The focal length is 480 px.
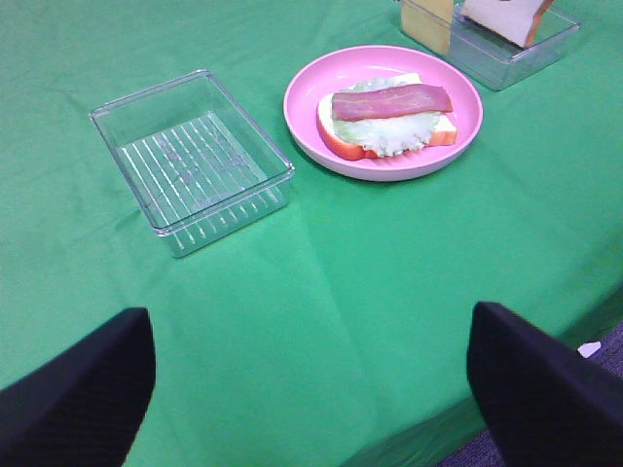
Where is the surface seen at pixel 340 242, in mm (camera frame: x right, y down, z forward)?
(28, 28, 436)

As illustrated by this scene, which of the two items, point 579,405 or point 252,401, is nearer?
point 579,405

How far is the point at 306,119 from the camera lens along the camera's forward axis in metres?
0.532

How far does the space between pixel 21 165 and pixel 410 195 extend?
1.322 feet

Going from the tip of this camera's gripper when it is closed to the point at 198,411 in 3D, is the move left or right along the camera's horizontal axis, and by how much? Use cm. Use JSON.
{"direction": "left", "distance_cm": 7.9}

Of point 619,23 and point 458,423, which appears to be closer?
point 458,423

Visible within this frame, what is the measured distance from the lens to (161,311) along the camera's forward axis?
15.59 inches

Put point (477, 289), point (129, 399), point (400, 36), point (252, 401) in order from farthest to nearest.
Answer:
point (400, 36), point (477, 289), point (252, 401), point (129, 399)

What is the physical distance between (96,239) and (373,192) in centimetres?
26.4

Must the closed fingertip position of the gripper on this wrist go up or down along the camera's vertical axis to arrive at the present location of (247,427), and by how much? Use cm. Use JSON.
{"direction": "down", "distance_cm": 11.9}

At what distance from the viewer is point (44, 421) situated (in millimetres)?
73

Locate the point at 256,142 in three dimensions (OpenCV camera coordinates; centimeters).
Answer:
(-5.3, -7.0, 48.2)

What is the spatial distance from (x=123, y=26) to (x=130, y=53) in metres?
0.075

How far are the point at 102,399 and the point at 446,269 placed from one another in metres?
0.360

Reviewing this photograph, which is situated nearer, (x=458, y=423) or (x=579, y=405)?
(x=579, y=405)

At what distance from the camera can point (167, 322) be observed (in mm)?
389

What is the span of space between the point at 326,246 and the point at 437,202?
4.69 inches

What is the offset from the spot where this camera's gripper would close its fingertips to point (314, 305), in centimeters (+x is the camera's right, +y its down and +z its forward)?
(0.4, 4.5, 27.5)

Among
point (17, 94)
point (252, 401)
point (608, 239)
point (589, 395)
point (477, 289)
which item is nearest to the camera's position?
point (589, 395)

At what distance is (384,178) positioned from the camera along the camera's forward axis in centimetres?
46.4

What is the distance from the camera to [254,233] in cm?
44.5

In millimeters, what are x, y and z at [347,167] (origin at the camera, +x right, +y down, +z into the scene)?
(36, -43, 463)

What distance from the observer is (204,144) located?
1.715 feet

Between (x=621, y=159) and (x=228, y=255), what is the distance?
0.408 m

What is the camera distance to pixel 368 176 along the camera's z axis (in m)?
0.464

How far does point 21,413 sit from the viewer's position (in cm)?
7.3

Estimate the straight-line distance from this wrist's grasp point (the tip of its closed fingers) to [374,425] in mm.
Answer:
250
